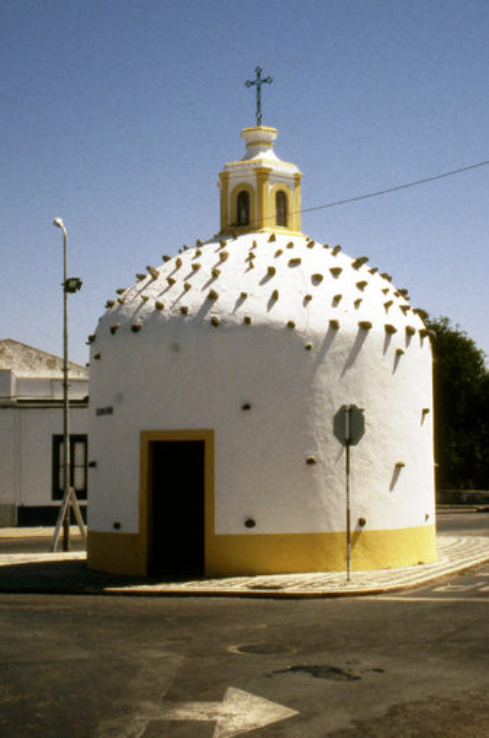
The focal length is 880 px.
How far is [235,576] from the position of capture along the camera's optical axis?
14753mm

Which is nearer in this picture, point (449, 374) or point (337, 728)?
point (337, 728)

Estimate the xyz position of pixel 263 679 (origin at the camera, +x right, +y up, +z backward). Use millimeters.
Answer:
(169, -2764, -7885)

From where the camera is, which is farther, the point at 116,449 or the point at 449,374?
the point at 449,374

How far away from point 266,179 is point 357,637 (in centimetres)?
1222

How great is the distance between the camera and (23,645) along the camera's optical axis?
31.4 ft

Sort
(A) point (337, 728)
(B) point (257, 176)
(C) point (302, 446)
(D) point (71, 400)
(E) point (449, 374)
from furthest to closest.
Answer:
(E) point (449, 374)
(D) point (71, 400)
(B) point (257, 176)
(C) point (302, 446)
(A) point (337, 728)

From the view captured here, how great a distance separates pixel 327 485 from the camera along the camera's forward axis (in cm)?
1506

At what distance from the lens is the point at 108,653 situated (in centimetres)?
908

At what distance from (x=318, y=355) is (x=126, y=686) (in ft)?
27.8

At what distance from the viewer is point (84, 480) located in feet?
99.6

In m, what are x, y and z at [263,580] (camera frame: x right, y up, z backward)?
(0.30, -3.37, -14.11)

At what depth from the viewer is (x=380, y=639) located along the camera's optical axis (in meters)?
9.51

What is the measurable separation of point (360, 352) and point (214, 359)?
2629mm

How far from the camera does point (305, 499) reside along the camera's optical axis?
15.0 meters

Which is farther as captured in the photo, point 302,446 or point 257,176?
point 257,176

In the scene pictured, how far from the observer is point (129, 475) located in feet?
51.4

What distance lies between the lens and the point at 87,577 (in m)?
15.4

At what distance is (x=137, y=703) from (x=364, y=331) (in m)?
9.67

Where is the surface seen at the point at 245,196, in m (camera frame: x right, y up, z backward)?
(0.03, 3.86, -19.83)

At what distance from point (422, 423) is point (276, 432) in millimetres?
3384

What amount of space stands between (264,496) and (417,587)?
2.94 metres

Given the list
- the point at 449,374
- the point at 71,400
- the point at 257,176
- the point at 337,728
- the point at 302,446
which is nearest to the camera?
the point at 337,728
